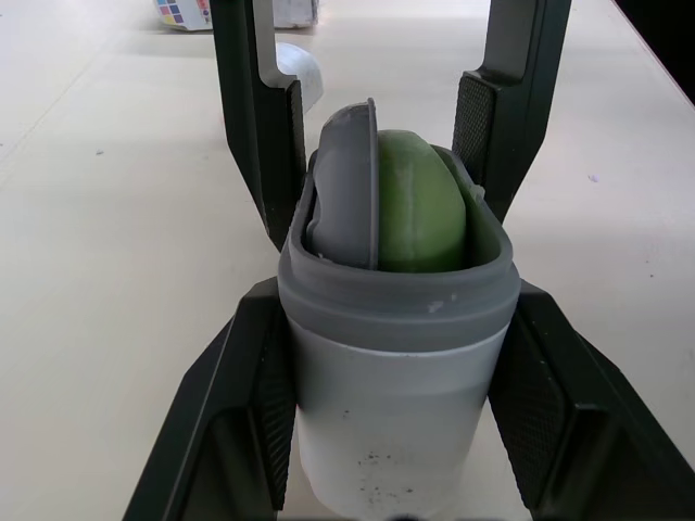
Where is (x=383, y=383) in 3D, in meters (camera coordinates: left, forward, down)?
(-0.005, 0.068, 0.020)

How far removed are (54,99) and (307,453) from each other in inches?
11.20

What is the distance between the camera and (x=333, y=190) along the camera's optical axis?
2.69 inches

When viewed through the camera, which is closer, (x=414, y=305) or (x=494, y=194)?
(x=414, y=305)

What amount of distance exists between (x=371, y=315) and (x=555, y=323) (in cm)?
3.1

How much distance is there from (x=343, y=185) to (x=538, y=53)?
1.84 inches

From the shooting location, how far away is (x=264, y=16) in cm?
8.2

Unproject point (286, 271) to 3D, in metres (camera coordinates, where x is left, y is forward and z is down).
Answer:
(0.010, 0.069, 0.002)

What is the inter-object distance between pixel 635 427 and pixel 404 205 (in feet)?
0.148

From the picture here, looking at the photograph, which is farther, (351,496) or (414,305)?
(351,496)

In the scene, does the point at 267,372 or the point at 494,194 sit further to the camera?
the point at 494,194

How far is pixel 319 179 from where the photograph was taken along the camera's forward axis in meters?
0.071

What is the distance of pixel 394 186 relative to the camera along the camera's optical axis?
2.66 inches

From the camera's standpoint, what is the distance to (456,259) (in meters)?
0.075

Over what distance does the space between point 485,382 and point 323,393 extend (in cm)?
2.9

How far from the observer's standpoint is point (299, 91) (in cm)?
8.8

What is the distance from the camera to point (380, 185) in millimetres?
68

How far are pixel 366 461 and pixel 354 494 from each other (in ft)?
0.042

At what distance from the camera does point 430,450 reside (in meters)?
0.081

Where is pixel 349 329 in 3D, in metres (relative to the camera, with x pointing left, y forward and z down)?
(0.000, 0.064, 0.010)

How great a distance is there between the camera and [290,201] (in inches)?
3.54
